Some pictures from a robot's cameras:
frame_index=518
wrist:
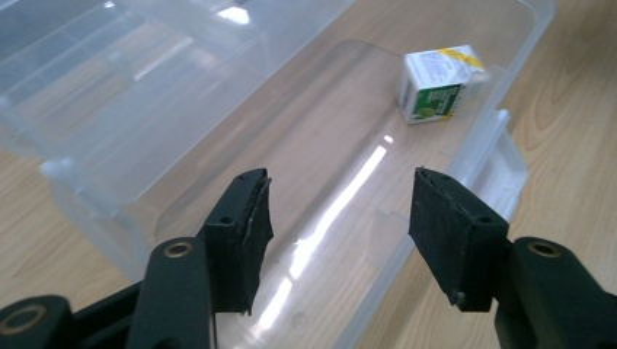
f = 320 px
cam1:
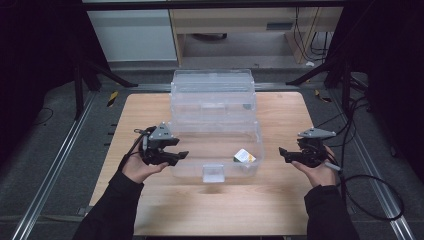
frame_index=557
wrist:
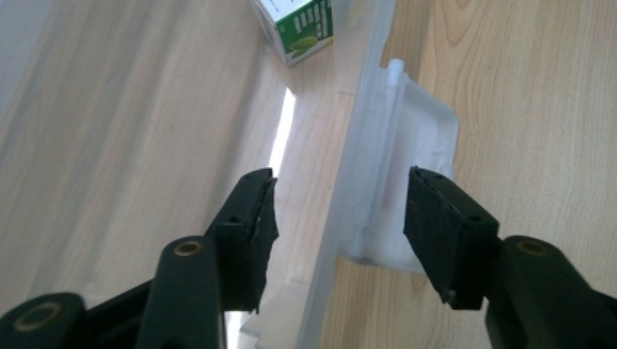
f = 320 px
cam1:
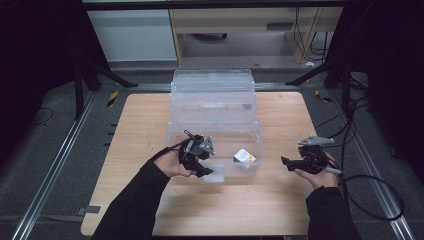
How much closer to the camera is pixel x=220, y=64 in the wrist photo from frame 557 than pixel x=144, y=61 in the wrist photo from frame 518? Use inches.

6.1 inches

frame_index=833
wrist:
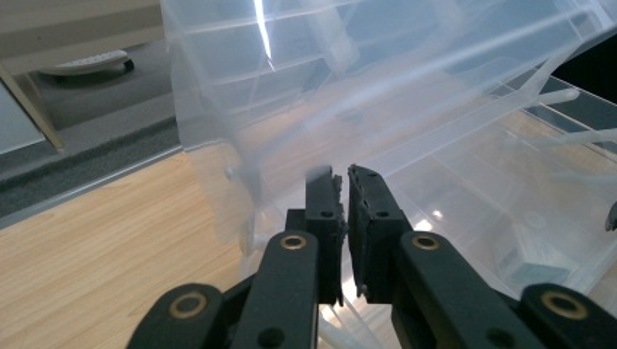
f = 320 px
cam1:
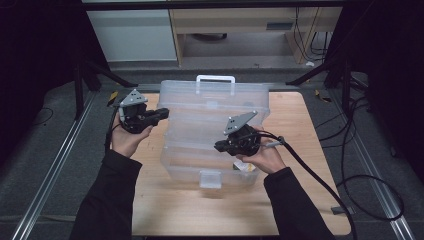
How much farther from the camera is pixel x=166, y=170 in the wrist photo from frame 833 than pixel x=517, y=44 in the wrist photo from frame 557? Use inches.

8.7 inches

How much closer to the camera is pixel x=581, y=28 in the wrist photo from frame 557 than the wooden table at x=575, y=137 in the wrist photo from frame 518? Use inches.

3.5 inches

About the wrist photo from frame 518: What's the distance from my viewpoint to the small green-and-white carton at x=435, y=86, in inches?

about 10.2 inches

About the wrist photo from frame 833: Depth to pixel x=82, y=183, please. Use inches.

about 45.3 inches

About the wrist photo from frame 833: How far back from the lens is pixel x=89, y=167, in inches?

about 47.4 inches

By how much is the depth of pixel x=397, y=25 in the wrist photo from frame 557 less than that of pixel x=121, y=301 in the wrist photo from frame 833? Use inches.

3.6 inches

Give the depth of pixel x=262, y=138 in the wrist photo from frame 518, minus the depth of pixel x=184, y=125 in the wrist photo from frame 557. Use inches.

3.7 inches

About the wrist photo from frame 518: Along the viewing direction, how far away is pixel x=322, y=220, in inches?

about 10.2 inches

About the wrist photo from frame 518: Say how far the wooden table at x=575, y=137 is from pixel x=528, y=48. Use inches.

about 4.7 inches

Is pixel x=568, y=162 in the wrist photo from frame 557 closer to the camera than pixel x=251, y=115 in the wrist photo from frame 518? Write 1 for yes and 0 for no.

1

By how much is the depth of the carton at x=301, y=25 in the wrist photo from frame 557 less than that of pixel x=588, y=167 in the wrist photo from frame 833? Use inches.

8.7 inches

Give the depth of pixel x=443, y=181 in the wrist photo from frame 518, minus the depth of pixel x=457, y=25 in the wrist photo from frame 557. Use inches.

-4.5 inches

